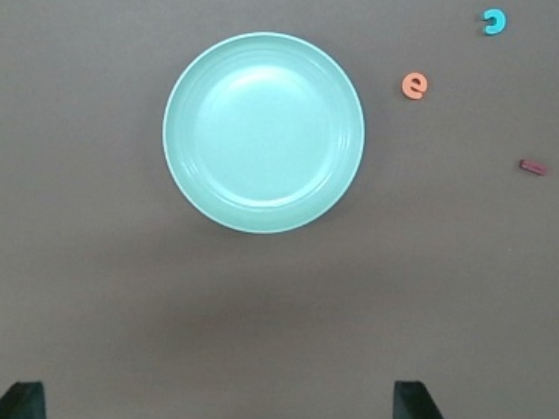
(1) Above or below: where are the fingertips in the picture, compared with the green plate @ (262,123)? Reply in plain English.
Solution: The fingertips appear below the green plate @ (262,123) in the picture.
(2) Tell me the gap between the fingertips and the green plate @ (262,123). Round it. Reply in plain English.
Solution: The straight-line distance between the gripper tips and the green plate is 0.44 m.
